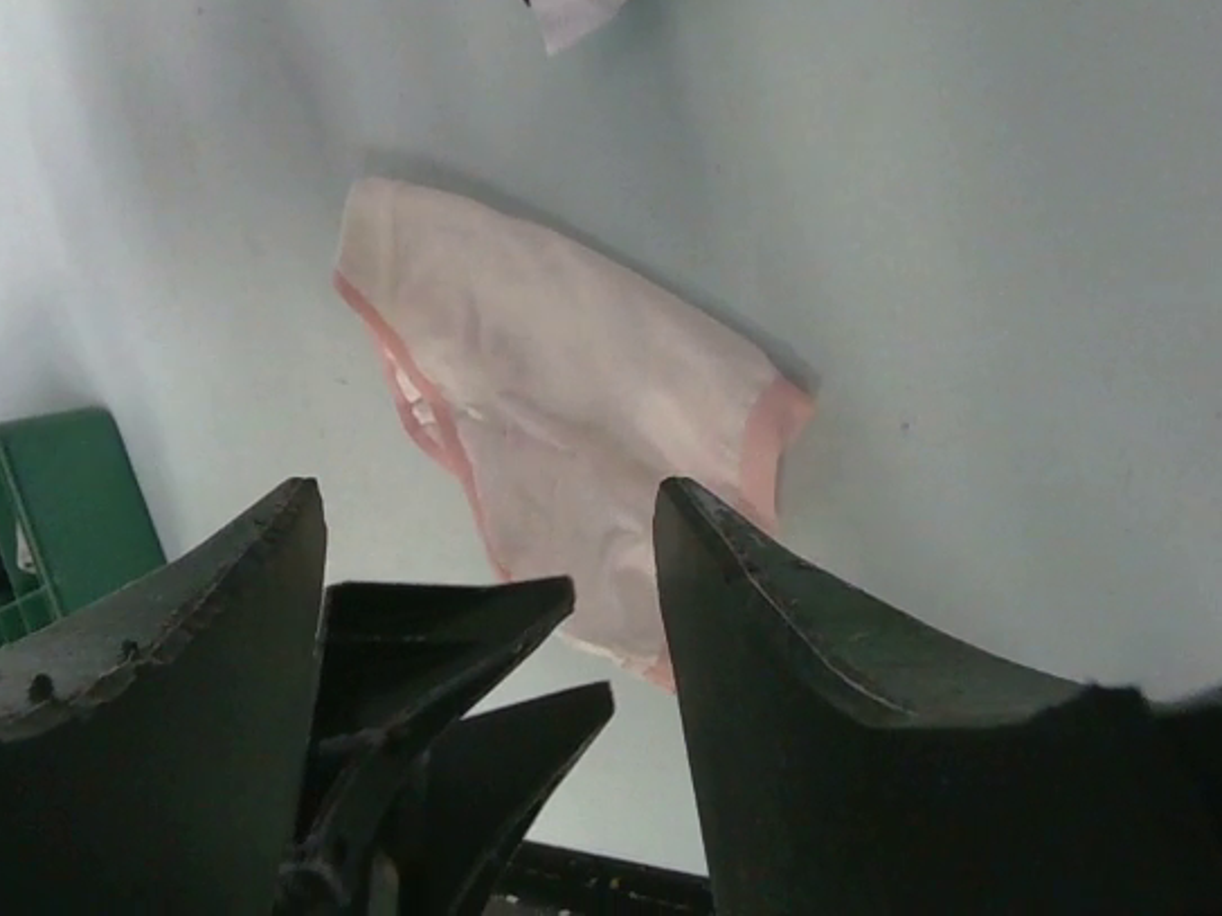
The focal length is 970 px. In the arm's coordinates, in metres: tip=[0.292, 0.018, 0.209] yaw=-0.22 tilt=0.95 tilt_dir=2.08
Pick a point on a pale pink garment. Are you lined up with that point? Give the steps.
Pale pink garment: pixel (581, 392)
Going straight down, the gripper lands at: (944, 325)
Gap right in the image ~ -0.135 m
Gap up in the image ~ -0.043 m
Image right, in the arm's axes = (cos(yaw), sin(yaw)) = (cos(-0.22), sin(-0.22)) = (0.976, -0.218)
Image up, in the arm's axes = (-sin(yaw), cos(yaw)) = (0.218, 0.976)
Move = gap right * image right + gap up * image up = -0.135 * (0.976, -0.218) + (-0.043) * (0.218, 0.976) = (-0.141, -0.013) m
New position = tip + move = (0.292, 0.018) + (-0.141, -0.013) = (0.151, 0.005) m
Distance to move = sqrt((-0.141)**2 + (-0.013)**2) = 0.142 m
Lined up (within 0.02 m)? 0.142 >= 0.02, so no
